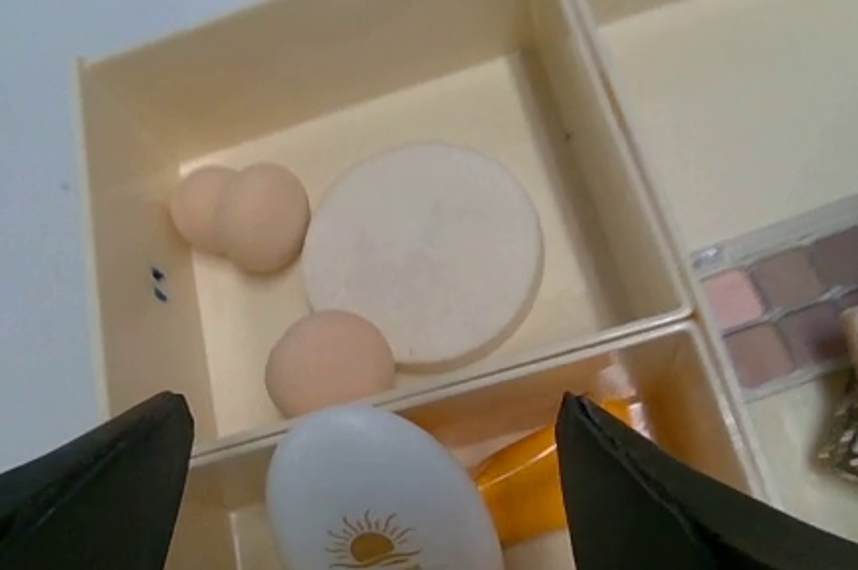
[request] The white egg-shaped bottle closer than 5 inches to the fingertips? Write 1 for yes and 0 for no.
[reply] 1
